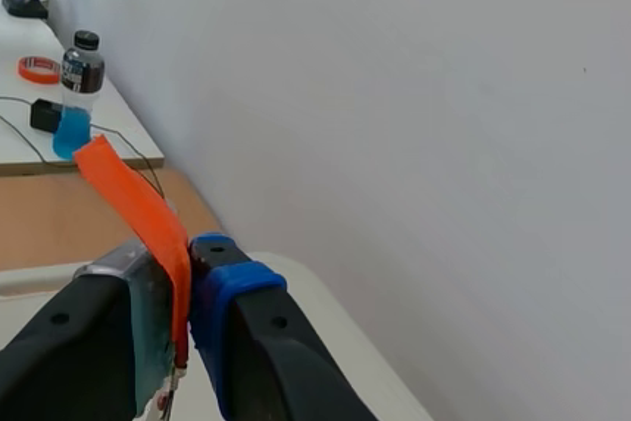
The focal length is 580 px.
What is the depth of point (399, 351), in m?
0.721
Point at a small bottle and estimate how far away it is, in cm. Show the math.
Location: (81, 65)
Opposite edges: (73, 153), (87, 31)
Size in the image = sqrt((87 - 73)^2 + (153 - 31)^2) = 123 px
Physical size: about 21.2 cm
Depth = focal length * physical size / size in the image = 580 * 21.2 / 123 = 100.0 cm
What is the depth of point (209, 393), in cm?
46.2
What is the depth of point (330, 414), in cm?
7.0
